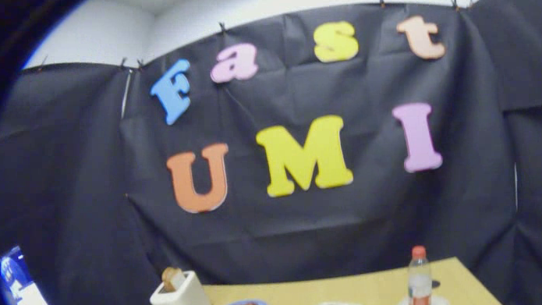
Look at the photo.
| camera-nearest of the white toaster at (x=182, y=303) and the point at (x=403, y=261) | The white toaster at (x=182, y=303) |
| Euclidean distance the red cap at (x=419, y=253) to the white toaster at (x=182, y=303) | 677 mm |
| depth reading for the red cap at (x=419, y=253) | 441 mm |
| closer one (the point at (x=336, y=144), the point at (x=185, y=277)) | The point at (x=185, y=277) |
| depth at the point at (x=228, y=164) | 1076 mm |
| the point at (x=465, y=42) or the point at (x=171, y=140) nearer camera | The point at (x=465, y=42) |
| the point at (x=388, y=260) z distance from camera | 875 mm |
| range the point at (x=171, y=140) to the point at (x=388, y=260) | 1178 mm |
